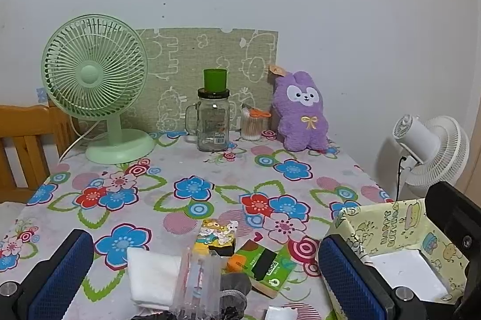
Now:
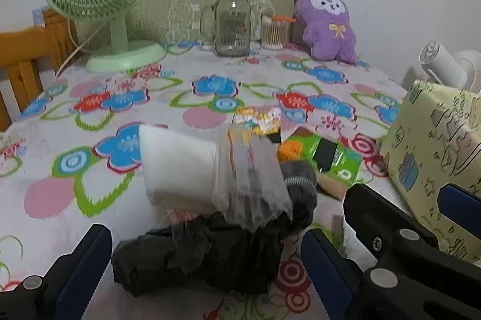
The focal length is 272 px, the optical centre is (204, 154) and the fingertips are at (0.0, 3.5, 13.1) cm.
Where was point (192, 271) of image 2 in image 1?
out of view
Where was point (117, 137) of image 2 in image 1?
[112, 236]
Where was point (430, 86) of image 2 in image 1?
[359, 209]
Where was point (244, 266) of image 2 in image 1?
out of view
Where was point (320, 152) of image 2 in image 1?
[258, 265]
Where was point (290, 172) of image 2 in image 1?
[229, 284]
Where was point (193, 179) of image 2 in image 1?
[161, 290]
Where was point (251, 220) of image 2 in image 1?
[194, 319]
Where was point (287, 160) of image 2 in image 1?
[231, 272]
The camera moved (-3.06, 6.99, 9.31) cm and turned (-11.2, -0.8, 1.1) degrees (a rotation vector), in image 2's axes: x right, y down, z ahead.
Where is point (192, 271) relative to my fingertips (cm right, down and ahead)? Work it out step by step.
In image 1: out of view, so can't triangulate
Depth ≈ 13.5 cm
Right of the camera ≈ -0.6 cm
Down from the camera ≈ 6.2 cm
Offset = (right, down, depth) - fingertips = (-0.6, 6.2, 13.5) - (0.0, 3.5, 13.1) = (-0.6, 2.7, 0.4) cm
Between the fingers? no
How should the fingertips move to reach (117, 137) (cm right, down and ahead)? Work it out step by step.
In image 1: (112, 236)
Lens distortion: too large to triangulate
Depth ≈ 29.9 cm
Right of the camera ≈ -9.9 cm
Down from the camera ≈ -2.0 cm
Offset = (right, down, depth) - fingertips = (-9.9, -2.0, 29.9) - (0.0, 3.5, 13.1) = (-9.9, -5.5, 16.8) cm
Between the fingers? no
